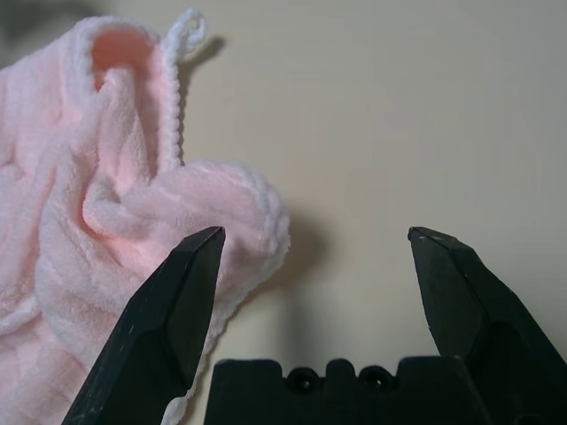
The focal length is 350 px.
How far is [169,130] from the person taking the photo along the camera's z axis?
206mm

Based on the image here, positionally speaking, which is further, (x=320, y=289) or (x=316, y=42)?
(x=316, y=42)

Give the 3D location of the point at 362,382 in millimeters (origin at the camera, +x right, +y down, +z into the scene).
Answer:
(15, 31, 63)

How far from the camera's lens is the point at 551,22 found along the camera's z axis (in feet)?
0.67

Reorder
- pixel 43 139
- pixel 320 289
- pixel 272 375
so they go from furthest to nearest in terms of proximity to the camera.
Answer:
1. pixel 43 139
2. pixel 320 289
3. pixel 272 375

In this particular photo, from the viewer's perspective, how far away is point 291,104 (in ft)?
0.68

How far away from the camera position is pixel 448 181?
0.17 metres

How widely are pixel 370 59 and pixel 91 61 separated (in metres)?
0.17

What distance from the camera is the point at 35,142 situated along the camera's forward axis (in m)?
0.22

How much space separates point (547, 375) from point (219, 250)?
90mm

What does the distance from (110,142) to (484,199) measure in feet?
0.66

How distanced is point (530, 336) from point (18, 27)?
16.31 inches

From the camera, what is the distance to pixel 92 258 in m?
0.16

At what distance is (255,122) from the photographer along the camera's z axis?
0.20m

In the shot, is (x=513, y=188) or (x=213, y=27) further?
(x=213, y=27)

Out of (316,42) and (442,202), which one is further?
(316,42)

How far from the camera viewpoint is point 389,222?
6.53 inches

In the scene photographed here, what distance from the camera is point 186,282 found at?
0.09 m

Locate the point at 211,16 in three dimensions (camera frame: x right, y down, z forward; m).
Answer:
(-0.052, -0.147, 0.257)

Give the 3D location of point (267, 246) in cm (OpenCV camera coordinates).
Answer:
(-0.5, 1.5, 15.0)

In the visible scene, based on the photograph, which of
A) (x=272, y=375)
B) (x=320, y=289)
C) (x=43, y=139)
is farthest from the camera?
(x=43, y=139)

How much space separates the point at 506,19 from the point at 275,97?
149 mm

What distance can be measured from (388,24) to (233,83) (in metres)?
0.11
